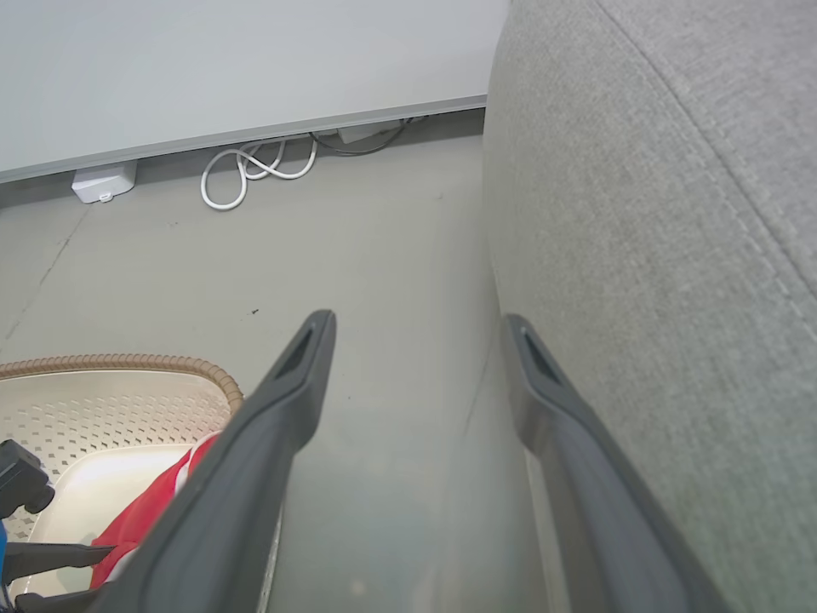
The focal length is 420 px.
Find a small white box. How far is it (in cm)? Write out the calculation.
Location: (105, 182)
Edges: (73, 189), (135, 178)
Size in pixels = √((135 - 73)² + (189 - 178)²) = 63 px
Physical size ≈ 9.8 cm
Distance from the camera = focal length × physical size / size in pixels = 420 × 9.8 / 63 = 65.3 cm
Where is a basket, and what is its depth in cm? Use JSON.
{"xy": [75, 365], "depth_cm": 31.6}
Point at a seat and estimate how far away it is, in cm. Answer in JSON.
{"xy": [730, 256], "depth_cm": 10.8}
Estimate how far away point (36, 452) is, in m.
0.376
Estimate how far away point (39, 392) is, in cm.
33.6
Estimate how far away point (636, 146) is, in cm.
14.6
